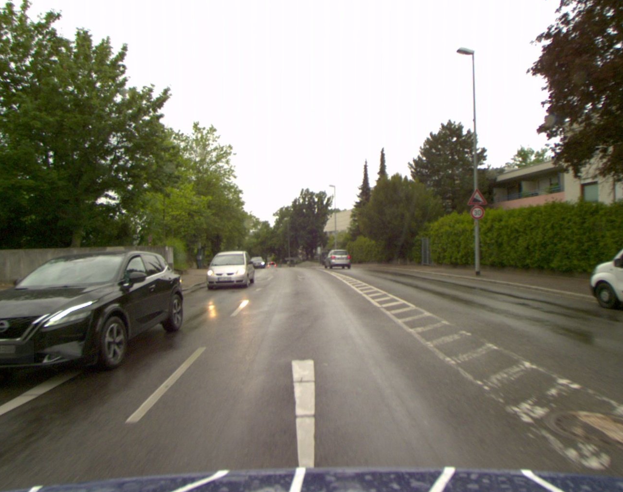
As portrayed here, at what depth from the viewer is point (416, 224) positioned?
33.9 metres

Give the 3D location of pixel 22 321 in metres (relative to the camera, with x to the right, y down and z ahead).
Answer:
(-3.33, 0.86, 4.99)

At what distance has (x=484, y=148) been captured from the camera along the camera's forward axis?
4222cm

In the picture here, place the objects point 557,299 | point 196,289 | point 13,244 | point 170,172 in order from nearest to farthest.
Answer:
point 557,299
point 196,289
point 170,172
point 13,244

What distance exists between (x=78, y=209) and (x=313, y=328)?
17301 millimetres

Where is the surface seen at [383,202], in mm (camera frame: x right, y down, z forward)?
(5847, -3582, 36240)

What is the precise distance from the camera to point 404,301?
40.1ft

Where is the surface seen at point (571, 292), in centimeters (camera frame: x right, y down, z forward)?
(775, 138, 1335)

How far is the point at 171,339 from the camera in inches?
330

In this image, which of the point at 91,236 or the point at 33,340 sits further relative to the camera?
the point at 91,236

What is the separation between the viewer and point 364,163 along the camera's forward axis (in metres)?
57.1

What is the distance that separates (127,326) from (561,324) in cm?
1608

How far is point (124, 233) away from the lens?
85.8ft

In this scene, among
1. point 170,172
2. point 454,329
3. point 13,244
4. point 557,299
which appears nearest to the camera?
point 454,329

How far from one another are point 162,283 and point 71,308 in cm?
268

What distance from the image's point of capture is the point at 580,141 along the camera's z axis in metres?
16.6

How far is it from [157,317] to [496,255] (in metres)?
18.7

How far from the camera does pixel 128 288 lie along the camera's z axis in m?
7.11

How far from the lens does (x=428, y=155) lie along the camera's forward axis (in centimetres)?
4193

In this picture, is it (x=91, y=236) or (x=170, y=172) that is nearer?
(x=170, y=172)

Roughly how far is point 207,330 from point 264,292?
269 inches

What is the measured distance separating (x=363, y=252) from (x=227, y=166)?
60.8ft

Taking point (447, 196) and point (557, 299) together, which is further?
point (447, 196)
